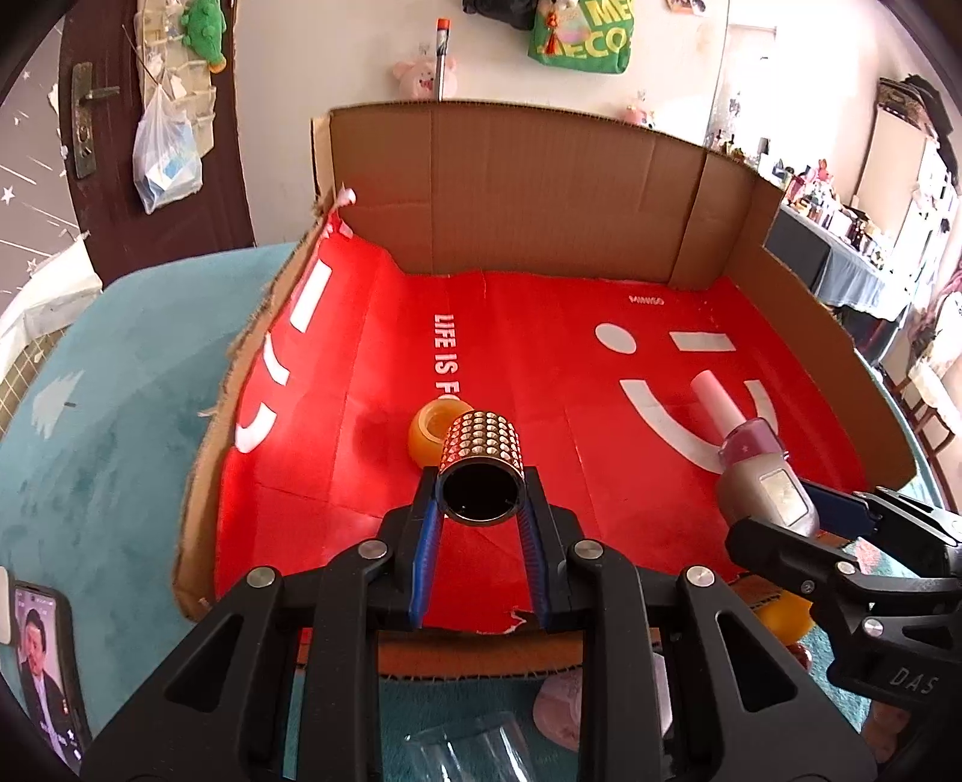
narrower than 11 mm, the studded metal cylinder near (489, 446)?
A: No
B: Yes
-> A
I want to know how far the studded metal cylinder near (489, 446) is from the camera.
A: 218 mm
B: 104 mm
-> B
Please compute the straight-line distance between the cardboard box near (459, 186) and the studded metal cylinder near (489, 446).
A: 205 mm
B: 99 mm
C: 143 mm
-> A
